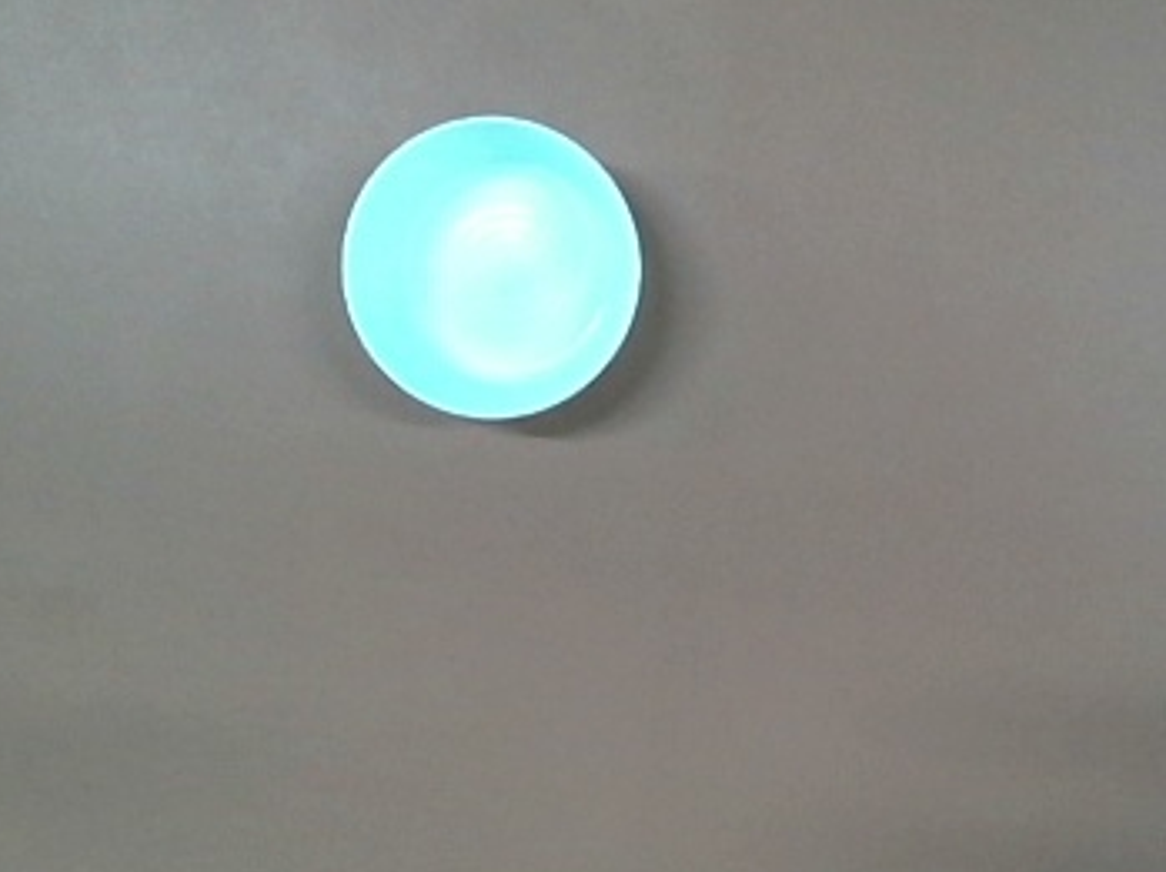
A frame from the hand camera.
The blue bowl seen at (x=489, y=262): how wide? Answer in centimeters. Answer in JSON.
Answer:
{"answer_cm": 12.0}
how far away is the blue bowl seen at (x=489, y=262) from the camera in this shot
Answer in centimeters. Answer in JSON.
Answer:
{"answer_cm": 55.9}
